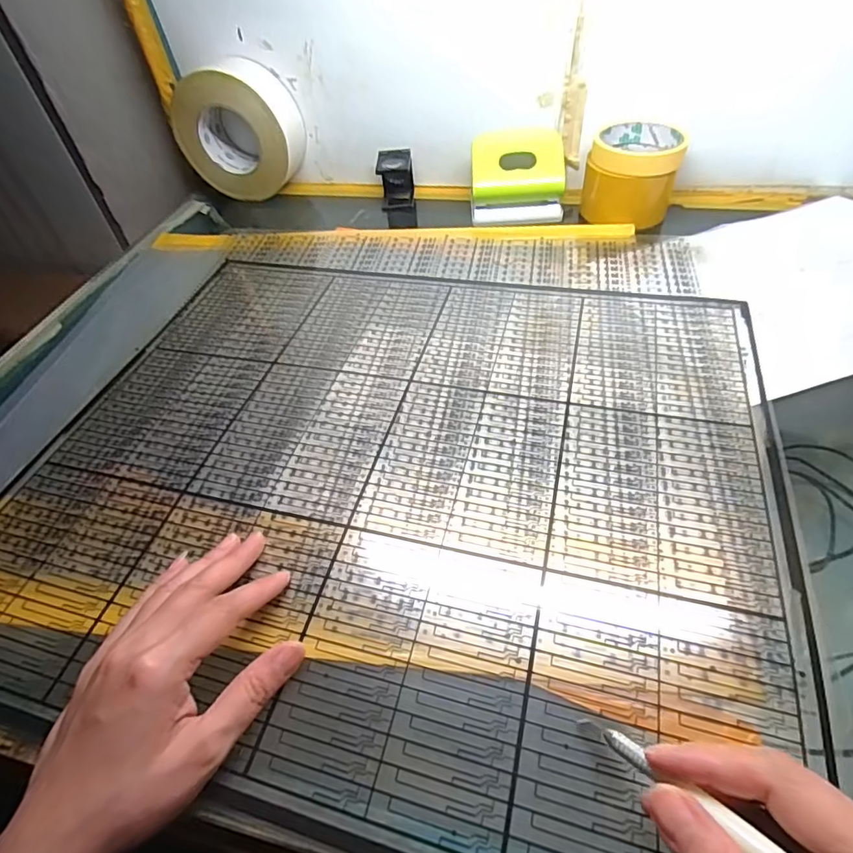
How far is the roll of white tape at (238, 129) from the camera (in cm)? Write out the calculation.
Edges: (239, 57), (239, 201)
True size: about 17.5 cm
Size in the image = 201 - 57 = 144 px
Focal length: about 520 px
Depth = focal length * true size / size in the image = 520 * 17.5 / 144 = 63.2 cm
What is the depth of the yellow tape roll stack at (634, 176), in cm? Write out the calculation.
Edges: (637, 120), (637, 231)
True size: about 11.8 cm
Size in the image = 231 - 120 = 111 px
Depth = focal length * true size / size in the image = 520 * 11.8 / 111 = 55.3 cm
